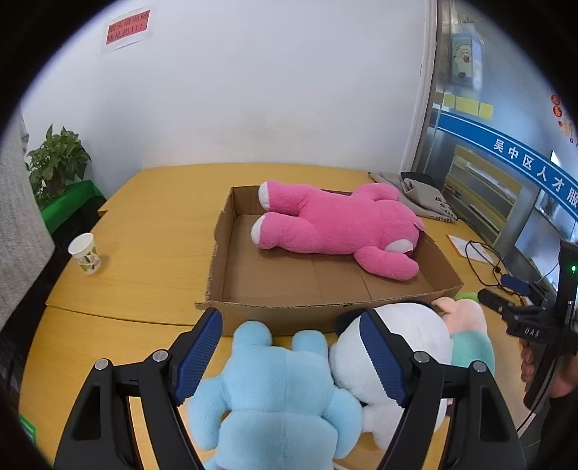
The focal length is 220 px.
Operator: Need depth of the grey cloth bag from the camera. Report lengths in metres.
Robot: 0.709 m.
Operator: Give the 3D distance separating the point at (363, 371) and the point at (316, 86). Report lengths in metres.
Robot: 0.917 m.
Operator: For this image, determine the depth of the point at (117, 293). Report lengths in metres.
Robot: 0.318 m.
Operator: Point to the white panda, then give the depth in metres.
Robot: (421, 328), 0.201 m
